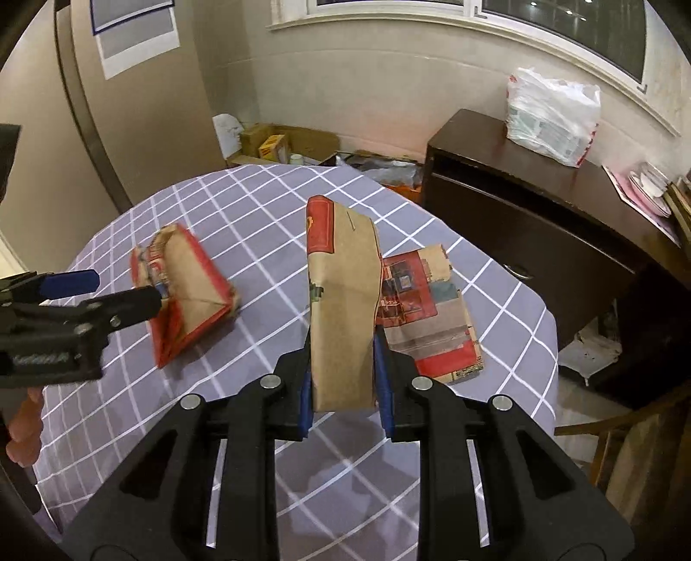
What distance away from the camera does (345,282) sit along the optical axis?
4.23 inches

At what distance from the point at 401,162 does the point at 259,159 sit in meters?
0.656

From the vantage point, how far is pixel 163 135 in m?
0.678

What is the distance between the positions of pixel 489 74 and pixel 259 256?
0.854m

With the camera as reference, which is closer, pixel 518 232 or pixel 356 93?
pixel 518 232

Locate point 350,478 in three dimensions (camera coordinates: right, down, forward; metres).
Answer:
(0.001, 0.117, 0.112)

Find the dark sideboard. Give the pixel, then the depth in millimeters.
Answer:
[518, 216], 445 millimeters

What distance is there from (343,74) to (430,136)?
41.9 centimetres

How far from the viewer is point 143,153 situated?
0.638m

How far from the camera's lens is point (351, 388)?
93 millimetres

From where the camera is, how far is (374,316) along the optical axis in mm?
111

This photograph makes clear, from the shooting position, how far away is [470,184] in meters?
0.471

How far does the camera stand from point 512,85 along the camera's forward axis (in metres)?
0.460

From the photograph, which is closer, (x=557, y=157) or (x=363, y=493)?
(x=363, y=493)

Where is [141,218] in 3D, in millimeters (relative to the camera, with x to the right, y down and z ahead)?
(-271, -63, 269)

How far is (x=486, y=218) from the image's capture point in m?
0.494

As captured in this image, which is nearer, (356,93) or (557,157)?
(557,157)

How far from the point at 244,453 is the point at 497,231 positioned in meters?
0.578
